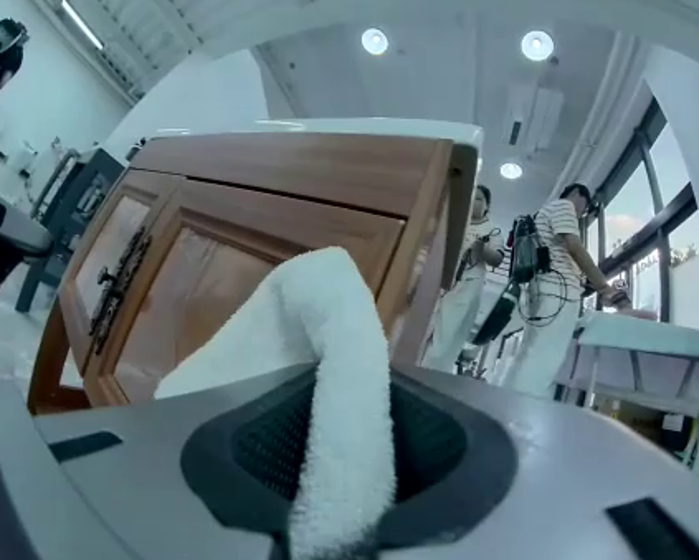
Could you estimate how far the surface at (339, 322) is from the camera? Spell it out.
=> eleven centimetres
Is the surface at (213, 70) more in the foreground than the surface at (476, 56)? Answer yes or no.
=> yes
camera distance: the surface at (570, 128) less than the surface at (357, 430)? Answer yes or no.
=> no
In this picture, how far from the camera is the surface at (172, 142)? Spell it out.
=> thirty-three centimetres
